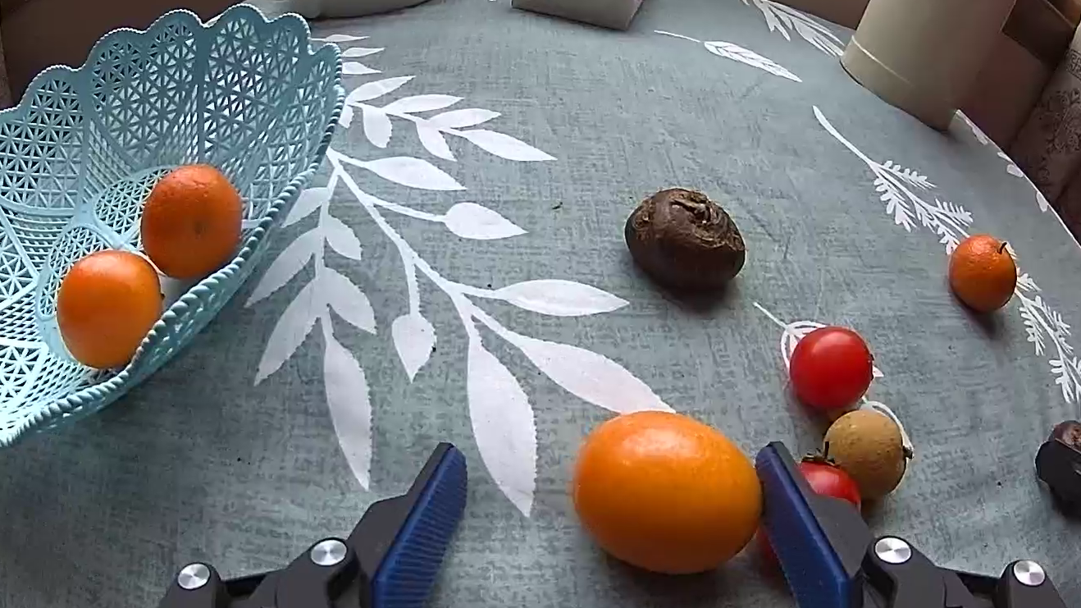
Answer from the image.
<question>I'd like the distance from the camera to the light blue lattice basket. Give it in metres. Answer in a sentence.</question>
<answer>The camera is 0.165 metres from the light blue lattice basket.</answer>
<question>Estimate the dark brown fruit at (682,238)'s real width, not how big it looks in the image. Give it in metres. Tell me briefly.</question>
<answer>Around 0.040 metres across.</answer>
